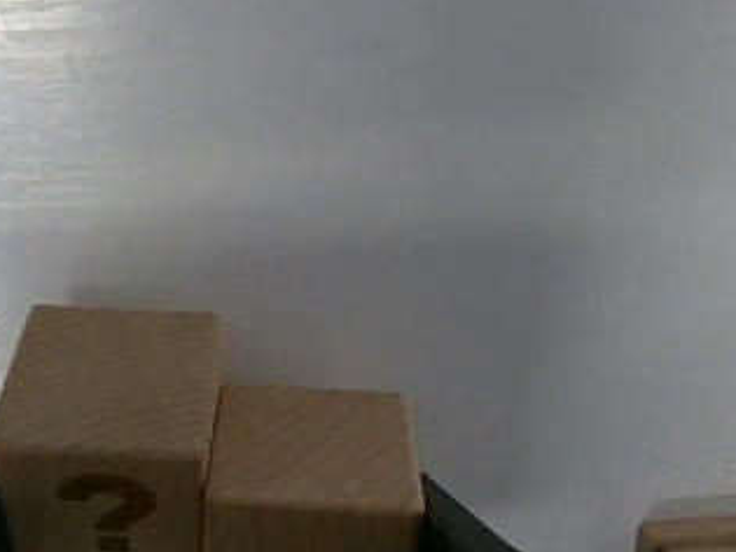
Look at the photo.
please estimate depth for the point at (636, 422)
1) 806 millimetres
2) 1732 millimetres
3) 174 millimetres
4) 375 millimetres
3

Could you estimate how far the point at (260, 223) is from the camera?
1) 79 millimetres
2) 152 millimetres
2

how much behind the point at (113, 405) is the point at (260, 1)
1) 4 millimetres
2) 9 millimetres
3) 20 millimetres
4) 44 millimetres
3

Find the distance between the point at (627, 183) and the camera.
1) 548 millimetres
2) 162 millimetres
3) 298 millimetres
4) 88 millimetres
2

